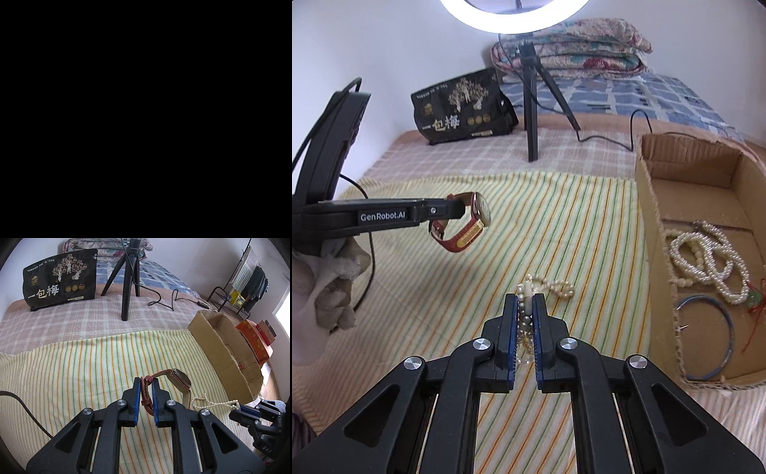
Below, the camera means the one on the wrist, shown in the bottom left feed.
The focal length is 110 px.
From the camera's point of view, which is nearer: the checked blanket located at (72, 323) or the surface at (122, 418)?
the surface at (122, 418)
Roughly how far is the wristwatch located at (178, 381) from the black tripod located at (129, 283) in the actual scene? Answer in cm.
approx. 22.0 centimetres
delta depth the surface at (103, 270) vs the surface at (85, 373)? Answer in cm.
approx. 32.0 centimetres
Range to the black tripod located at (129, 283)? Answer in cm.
approx. 21.1 centimetres
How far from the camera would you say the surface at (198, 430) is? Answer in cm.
approx. 5.7 centimetres
